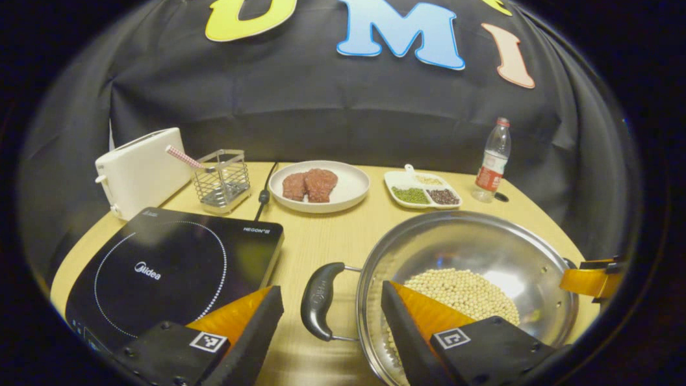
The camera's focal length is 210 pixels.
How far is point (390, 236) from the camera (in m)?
0.194
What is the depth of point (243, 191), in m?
0.412
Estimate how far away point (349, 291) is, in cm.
22.3
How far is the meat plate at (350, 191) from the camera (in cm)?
44.9
